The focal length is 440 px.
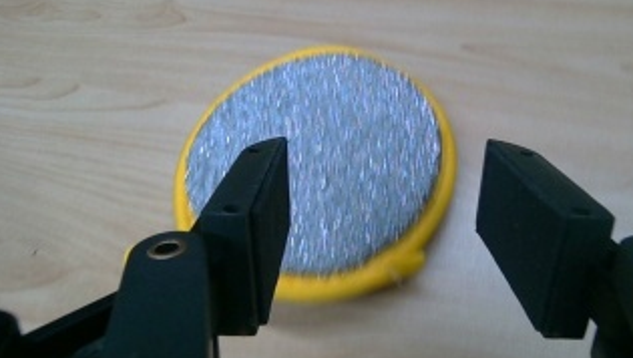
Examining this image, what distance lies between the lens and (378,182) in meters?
0.17

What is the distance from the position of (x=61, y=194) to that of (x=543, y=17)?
10.58 inches

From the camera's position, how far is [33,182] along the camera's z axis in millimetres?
245

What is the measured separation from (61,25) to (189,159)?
0.19 meters

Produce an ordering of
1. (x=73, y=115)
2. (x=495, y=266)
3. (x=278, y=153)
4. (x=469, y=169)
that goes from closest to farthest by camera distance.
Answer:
(x=278, y=153), (x=495, y=266), (x=469, y=169), (x=73, y=115)

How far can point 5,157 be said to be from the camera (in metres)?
0.26

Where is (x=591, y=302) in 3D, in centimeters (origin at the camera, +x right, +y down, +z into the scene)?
(4.8, 2.2, 7.3)

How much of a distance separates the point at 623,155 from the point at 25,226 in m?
0.29

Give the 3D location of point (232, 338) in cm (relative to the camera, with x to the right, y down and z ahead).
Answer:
(-3.4, 6.4, 18.2)

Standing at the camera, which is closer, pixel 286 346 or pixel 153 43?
pixel 286 346

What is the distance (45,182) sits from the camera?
243 millimetres

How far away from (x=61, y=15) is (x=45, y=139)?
4.29 inches

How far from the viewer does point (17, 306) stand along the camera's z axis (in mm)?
212

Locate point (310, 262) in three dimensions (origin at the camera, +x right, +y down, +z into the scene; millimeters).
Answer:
(-2, 31, 164)

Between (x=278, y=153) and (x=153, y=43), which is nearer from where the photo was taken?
(x=278, y=153)

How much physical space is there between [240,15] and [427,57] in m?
0.12

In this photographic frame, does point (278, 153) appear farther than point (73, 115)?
No

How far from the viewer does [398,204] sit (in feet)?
0.56

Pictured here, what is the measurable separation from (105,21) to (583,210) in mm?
313

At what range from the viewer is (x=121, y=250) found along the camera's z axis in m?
0.21

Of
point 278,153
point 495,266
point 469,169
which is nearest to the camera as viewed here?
point 278,153

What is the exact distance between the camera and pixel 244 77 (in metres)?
0.24

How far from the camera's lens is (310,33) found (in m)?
0.25
